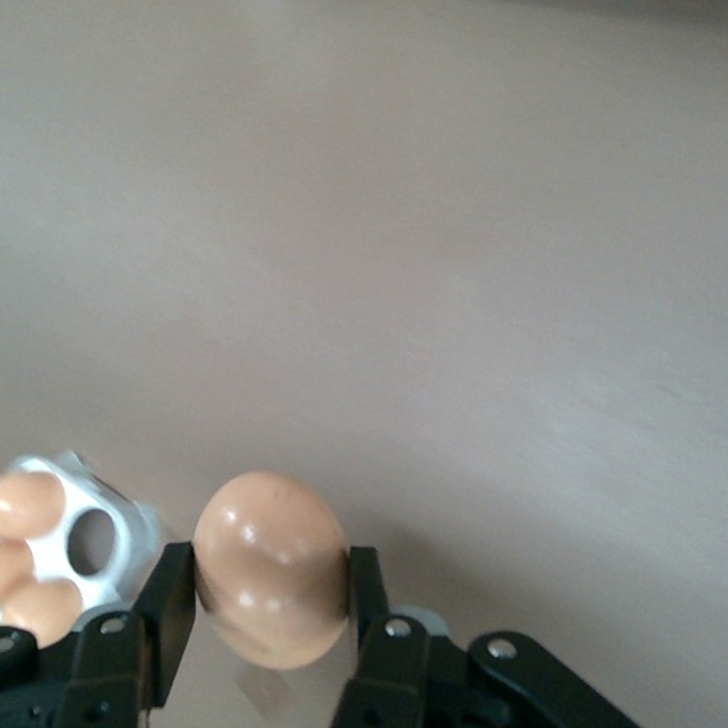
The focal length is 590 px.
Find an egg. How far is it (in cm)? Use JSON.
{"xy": [270, 545], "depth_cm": 14.7}
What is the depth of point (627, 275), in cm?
29.6
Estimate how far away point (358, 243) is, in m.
0.350
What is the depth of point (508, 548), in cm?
29.0
